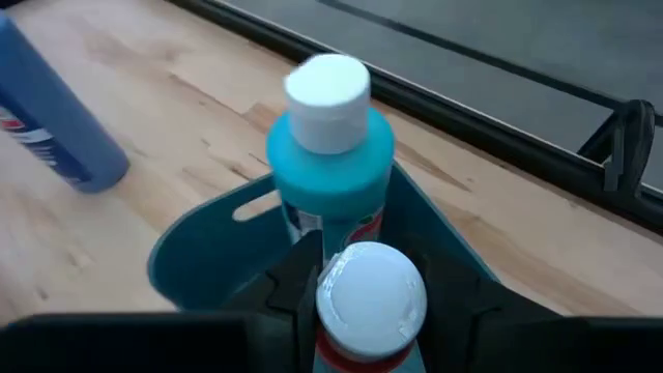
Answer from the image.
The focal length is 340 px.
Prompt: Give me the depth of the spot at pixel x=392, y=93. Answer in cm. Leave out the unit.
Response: 32.5

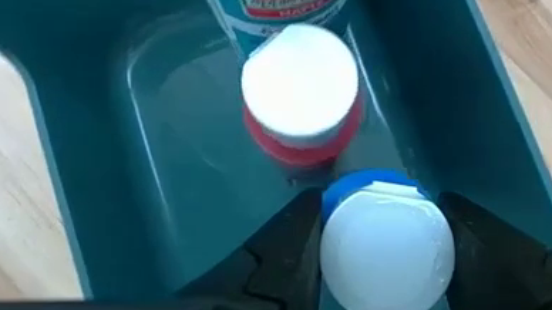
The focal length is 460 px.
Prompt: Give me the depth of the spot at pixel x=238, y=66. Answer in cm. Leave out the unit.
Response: 21.1

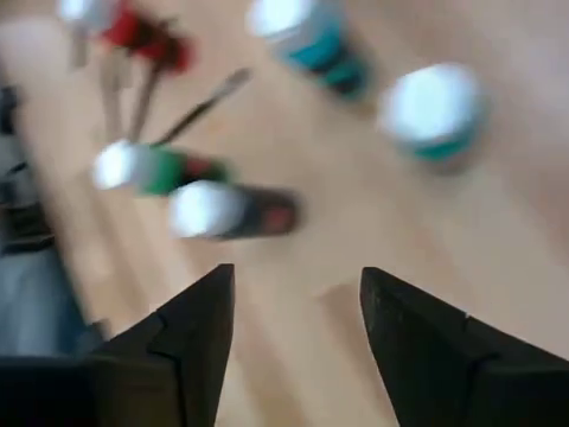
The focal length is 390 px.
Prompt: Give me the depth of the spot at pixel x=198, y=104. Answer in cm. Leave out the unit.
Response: 31.5

